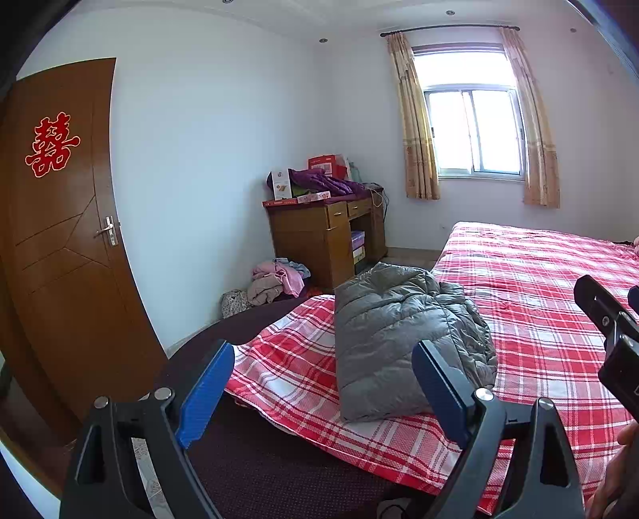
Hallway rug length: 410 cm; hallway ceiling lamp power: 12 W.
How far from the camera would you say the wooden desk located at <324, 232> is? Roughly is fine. 1.8 metres
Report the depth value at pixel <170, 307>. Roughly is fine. 1.4 metres
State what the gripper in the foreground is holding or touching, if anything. The gripper's jaws are open and don't appear to be holding anything.
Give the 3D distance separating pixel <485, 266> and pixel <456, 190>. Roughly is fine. 1.8 metres
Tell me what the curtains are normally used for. Blocking light and giving privacy.
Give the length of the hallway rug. 410 cm
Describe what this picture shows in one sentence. A bedroom with a bed covered in a red and white plaid sheet, a grey quilted item lying on it, a wooden desk in the corner, a curtained window and a brown door, with gripper jaws in the foreground.
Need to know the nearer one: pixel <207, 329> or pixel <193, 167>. pixel <207, 329>
